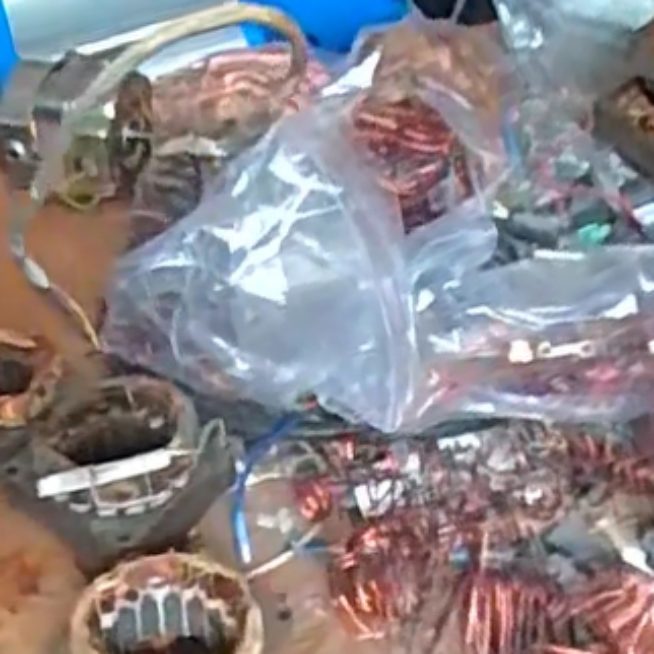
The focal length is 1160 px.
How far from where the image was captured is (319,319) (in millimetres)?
540

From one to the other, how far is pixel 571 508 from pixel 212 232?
0.217 meters

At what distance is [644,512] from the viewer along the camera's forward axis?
58.0 centimetres

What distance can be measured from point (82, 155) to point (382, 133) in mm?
181

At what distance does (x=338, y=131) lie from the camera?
69.6cm

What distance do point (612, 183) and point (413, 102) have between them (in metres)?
0.156

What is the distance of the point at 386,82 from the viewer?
0.706m

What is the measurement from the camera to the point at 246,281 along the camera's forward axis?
54.8cm

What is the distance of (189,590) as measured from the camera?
464 mm

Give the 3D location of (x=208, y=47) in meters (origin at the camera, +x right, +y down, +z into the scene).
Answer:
(-0.082, -0.189, 0.802)

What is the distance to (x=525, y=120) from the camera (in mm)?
838

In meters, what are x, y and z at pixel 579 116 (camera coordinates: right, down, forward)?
(0.166, -0.139, 0.813)

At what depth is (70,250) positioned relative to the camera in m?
0.734

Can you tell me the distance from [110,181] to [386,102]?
18.0 cm

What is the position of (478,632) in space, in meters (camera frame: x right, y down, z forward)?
(0.064, 0.130, 0.494)

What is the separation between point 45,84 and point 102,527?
34.4cm

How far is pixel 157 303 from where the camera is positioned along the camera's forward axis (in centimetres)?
58.3

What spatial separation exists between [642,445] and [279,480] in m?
0.181
